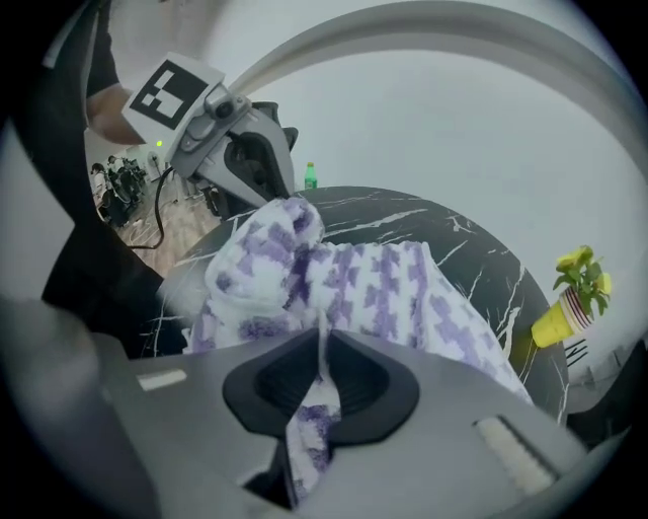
From the viewpoint of this shot, is pixel (462, 295) under 340 mm away?
Yes
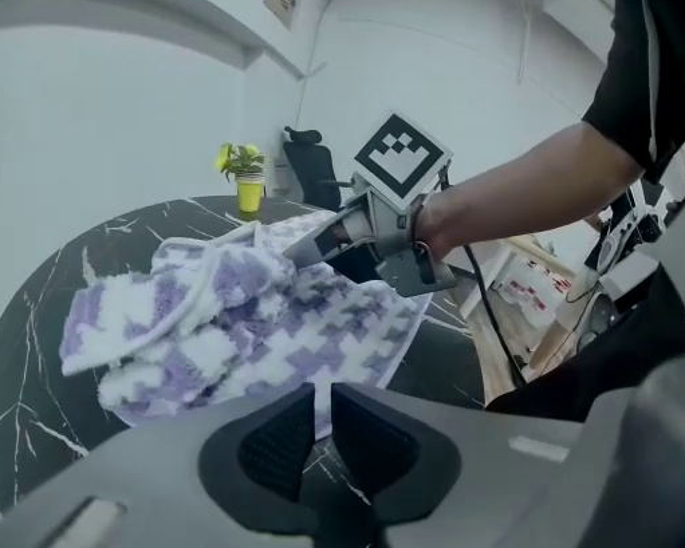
From the viewpoint of this shot, is pixel (314, 118) under 820 mm away?
No
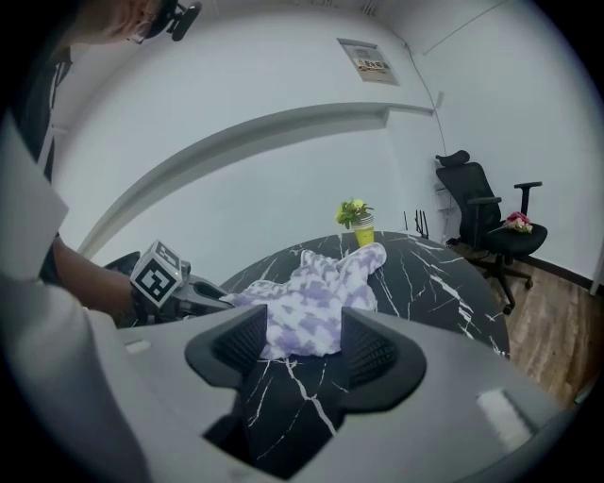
From the viewpoint of this shot, is pixel (363, 199) under 430 mm away?
No
